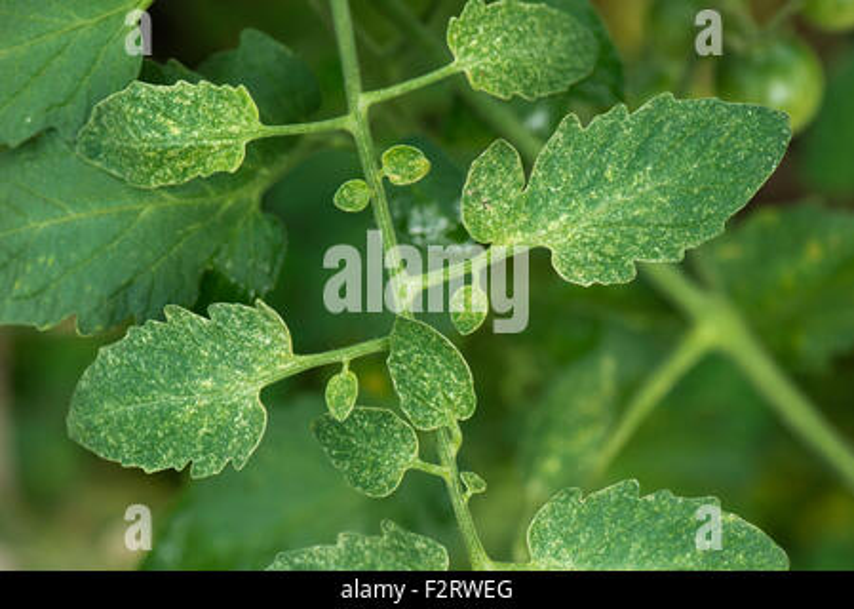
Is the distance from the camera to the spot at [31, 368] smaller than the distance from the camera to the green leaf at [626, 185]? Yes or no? No.
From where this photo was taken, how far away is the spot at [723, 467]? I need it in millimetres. 569mm.
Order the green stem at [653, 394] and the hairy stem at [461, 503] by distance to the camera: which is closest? The hairy stem.
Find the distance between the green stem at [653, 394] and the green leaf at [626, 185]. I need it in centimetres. 14.3cm.
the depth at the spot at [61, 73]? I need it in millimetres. 349mm.
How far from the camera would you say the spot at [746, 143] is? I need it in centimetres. 32.9cm.
